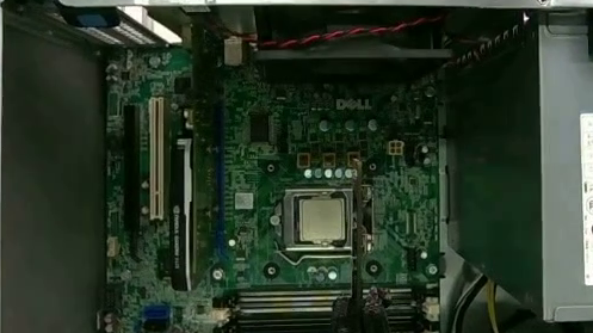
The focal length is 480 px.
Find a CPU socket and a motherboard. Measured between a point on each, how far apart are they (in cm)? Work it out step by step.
CPU socket: pixel (315, 214), depth ≈ 34.2 cm
Motherboard: pixel (236, 167), depth ≈ 34.6 cm
Gap across the image ≈ 6.7 cm
Depth gap = 34.6 - 34.2 = 0.4 cm
Straight-line distance = √(gap across the image² + depth gap²) = √(6.7² + 0.4²) = 6.7 cm
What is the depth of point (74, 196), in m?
0.293
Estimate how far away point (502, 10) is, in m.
0.202
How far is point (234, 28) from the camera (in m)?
0.242
